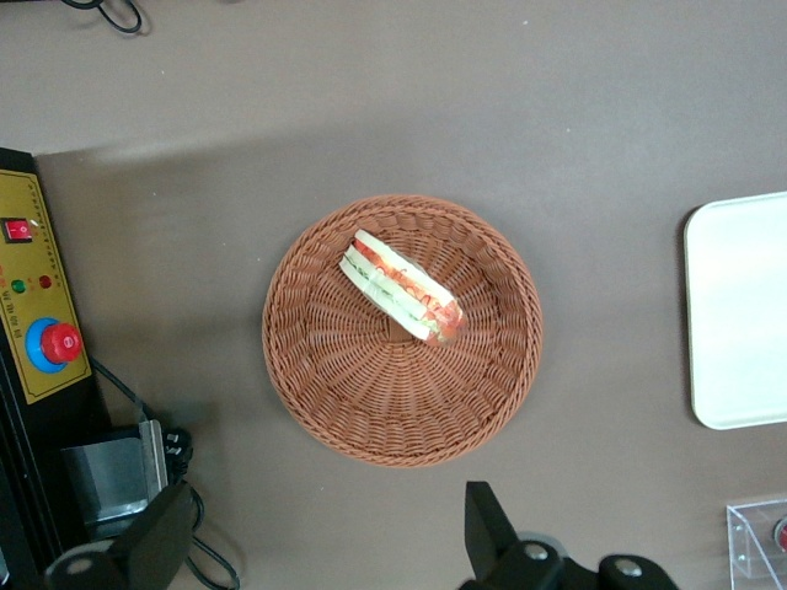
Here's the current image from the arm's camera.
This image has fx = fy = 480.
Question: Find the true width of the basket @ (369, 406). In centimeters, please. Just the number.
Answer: 29.2

